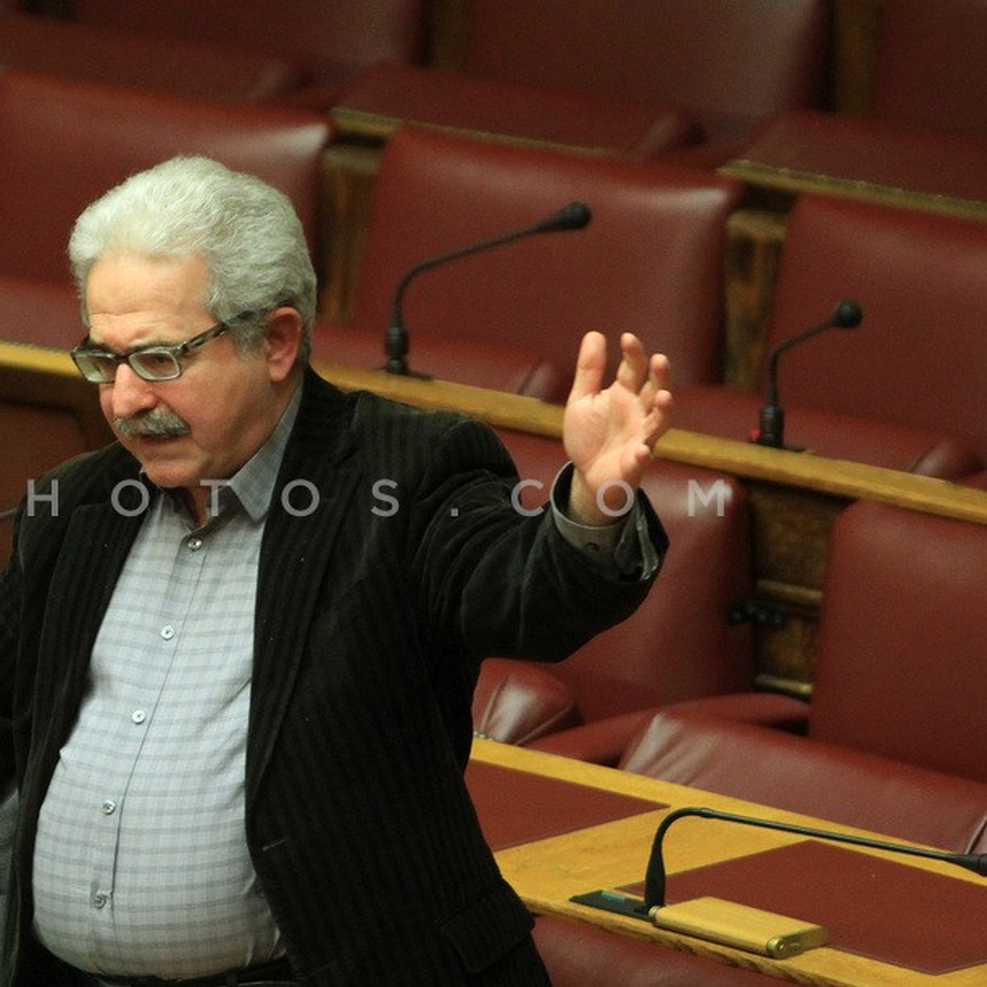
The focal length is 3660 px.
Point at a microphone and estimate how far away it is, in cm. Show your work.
Pixel: (399, 328)
Endpoints: (386, 333), (581, 202)
Size in the image = sqrt((581 - 386)^2 + (333 - 202)^2) = 235 px
Actual size: about 30.9 cm
Distance = focal length * actual size / size in the image = 3660 * 30.9 / 235 = 481.3 cm
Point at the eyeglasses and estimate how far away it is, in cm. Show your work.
Pixel: (144, 357)
Endpoints: (79, 371), (250, 313)
Size in the image = sqrt((250 - 79)^2 + (371 - 313)^2) = 181 px
Actual size: about 14.9 cm
Distance = focal length * actual size / size in the image = 3660 * 14.9 / 181 = 301.3 cm
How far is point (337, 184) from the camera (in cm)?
547.1
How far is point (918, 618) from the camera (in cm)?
414.8
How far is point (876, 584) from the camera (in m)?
4.183
